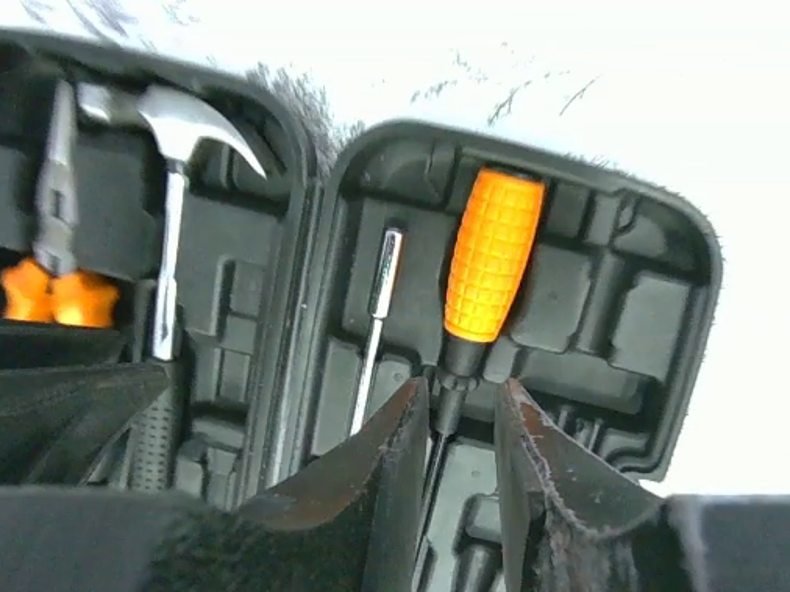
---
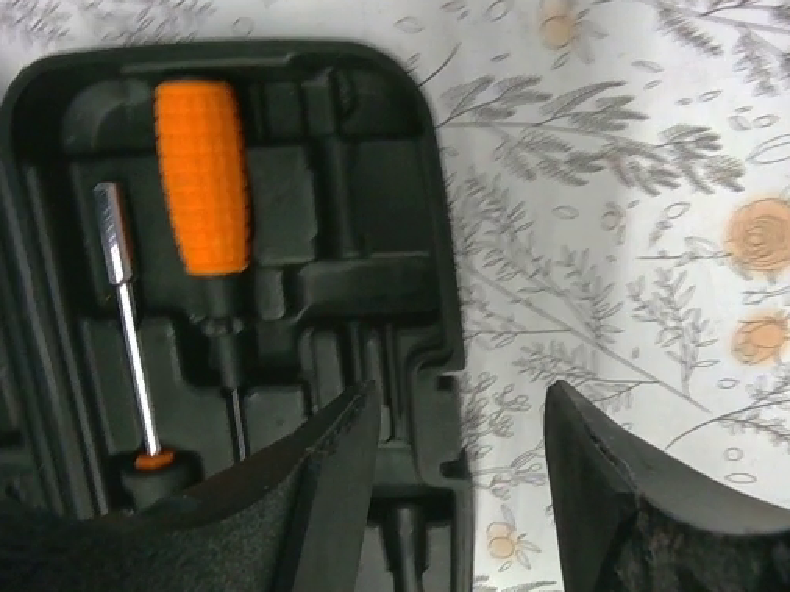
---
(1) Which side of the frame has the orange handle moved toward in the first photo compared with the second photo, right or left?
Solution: right
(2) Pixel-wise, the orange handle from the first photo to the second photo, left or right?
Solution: left
